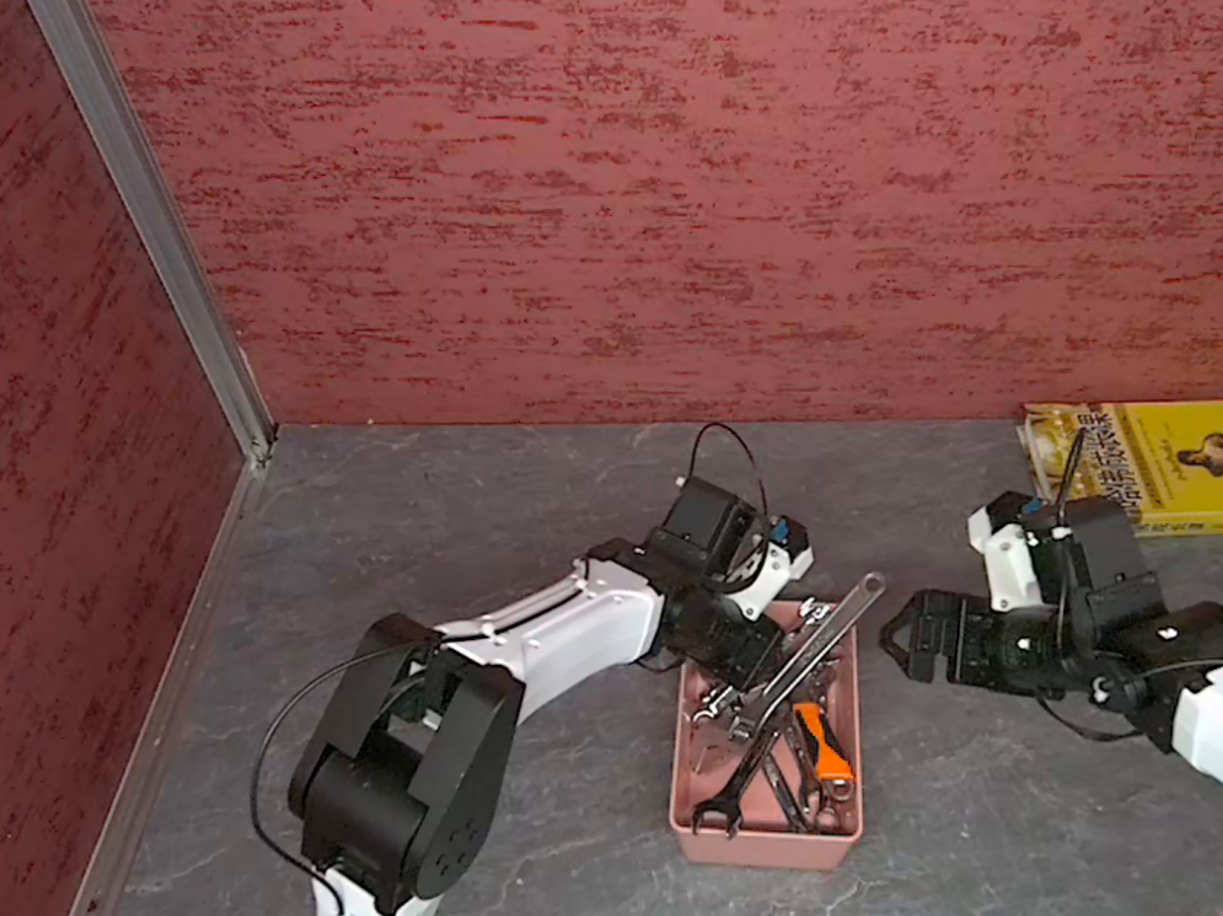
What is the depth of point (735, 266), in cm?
109.1
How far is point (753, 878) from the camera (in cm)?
90.0
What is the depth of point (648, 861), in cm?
90.9
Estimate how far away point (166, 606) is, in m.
1.086
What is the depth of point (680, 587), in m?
0.735
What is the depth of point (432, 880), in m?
0.546
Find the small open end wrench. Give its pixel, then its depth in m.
(590, 806), 0.946 m
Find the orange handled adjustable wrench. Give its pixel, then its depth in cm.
(831, 759), 89.3 cm
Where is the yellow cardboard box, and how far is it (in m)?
(1191, 472), 1.158 m
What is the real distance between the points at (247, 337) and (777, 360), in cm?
59.2
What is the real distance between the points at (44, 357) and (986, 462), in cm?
94.0
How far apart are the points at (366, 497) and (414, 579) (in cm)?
13.7
